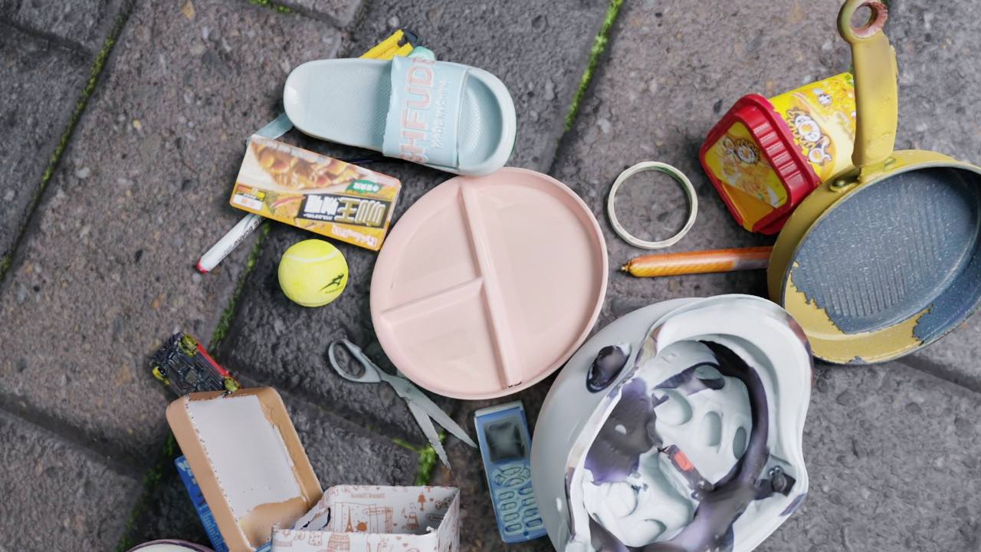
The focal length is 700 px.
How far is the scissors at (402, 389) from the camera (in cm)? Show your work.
Edge pixels: (344, 338), (470, 446)
True span across the view ≈ 16.1 cm
Span in pixels = √((470 − 344)² + (446 − 338)²) = 166 px
Distance = focal length × true span ÷ span in pixels = 700 × 16.1 ÷ 166 = 67.9 cm
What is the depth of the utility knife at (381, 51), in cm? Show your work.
Edge pixels: (255, 133), (424, 48)
True span across the view ≈ 19.7 cm
Span in pixels = √((424 − 255)² + (133 − 48)²) = 189 px
Distance = focal length × true span ÷ span in pixels = 700 × 19.7 ÷ 189 = 73.0 cm
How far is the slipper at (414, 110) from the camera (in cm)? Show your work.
Edge pixels: (288, 76), (516, 133)
True span across the view ≈ 22.5 cm
Span in pixels = √((516 − 288)² + (133 − 76)²) = 235 px
Distance = focal length × true span ÷ span in pixels = 700 × 22.5 ÷ 235 = 67.0 cm
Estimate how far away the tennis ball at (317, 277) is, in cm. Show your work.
Edge pixels: (277, 273), (348, 273)
True span across the view ≈ 6.9 cm
Span in pixels = 348 − 277 = 71 px
Distance = focal length × true span ÷ span in pixels = 700 × 6.9 ÷ 71 = 68.0 cm
